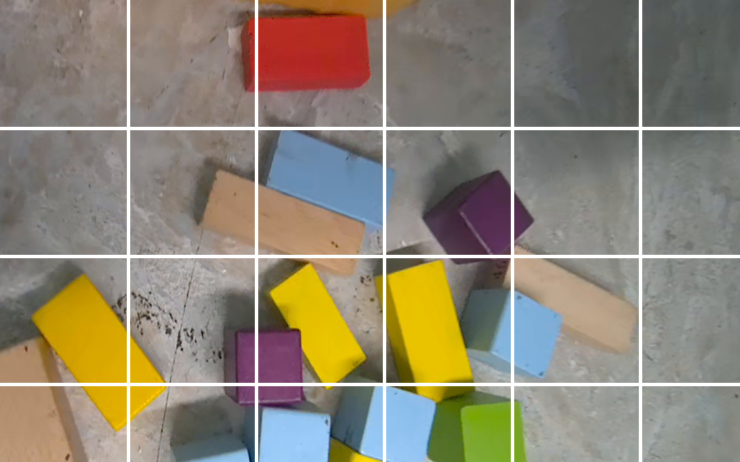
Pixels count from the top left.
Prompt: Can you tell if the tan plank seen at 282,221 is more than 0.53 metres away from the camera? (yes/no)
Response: no

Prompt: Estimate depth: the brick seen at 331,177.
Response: 0.254 metres

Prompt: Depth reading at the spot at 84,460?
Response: 0.192 metres

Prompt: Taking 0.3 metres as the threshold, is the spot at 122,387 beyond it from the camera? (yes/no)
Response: no

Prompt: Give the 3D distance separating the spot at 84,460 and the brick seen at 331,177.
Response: 0.162 metres

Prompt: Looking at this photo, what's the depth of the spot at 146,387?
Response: 0.205 metres

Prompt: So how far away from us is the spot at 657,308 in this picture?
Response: 0.346 metres

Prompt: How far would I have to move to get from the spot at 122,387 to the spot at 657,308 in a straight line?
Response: 0.291 metres

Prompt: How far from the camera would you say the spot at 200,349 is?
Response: 0.231 metres

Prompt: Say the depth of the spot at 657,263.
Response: 0.350 metres

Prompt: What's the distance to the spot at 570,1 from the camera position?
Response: 0.348 metres

